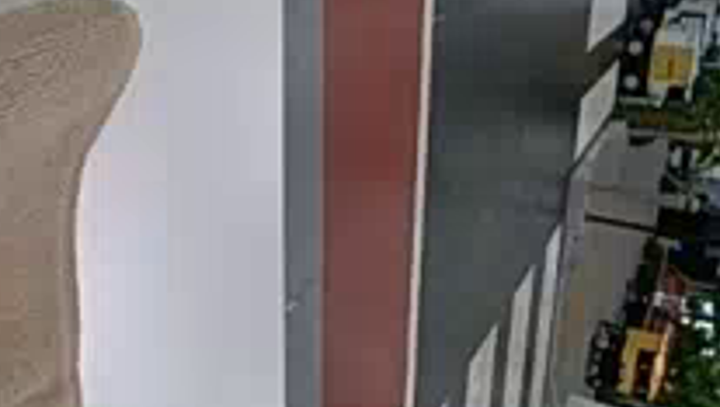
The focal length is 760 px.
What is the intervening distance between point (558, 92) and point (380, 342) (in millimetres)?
3248

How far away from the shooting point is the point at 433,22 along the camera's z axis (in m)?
3.184

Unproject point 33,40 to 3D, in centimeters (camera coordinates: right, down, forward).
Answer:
(-14.7, -7.4, 31.9)

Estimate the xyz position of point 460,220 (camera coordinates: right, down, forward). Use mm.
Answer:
(508, 85, 4108)

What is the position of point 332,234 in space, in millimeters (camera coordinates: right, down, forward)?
(-105, 106, 2640)

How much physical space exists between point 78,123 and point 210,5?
0.132m

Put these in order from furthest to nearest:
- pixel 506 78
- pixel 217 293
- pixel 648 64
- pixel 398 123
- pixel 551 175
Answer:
pixel 648 64, pixel 551 175, pixel 506 78, pixel 398 123, pixel 217 293

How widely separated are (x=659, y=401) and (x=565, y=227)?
13.939ft

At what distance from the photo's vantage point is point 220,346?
524mm

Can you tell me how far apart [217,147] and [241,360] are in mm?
168

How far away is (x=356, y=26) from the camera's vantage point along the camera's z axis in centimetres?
253.5

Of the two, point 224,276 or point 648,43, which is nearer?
point 224,276

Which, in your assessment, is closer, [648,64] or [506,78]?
[506,78]

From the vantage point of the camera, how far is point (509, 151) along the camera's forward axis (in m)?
4.795

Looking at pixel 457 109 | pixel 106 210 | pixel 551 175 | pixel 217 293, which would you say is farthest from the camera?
pixel 551 175

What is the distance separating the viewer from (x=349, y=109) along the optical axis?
2.595 metres

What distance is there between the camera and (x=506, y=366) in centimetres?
571.1

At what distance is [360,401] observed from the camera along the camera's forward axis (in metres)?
3.203

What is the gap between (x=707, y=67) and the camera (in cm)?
938.7

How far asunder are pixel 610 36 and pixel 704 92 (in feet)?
6.176

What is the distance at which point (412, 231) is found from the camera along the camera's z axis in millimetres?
3417

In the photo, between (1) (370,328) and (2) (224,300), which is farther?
(1) (370,328)

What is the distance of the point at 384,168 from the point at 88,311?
260.3cm
